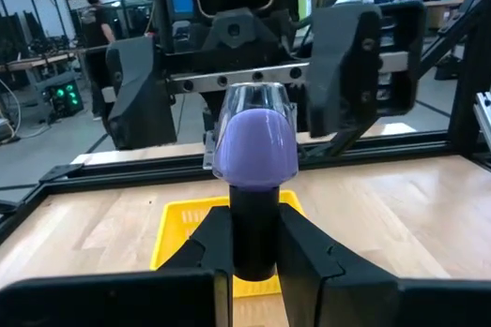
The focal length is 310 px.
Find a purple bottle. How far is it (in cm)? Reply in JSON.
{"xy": [256, 145], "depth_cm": 7.5}
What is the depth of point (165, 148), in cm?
66.6
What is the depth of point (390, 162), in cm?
50.9
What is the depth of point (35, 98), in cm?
421.8
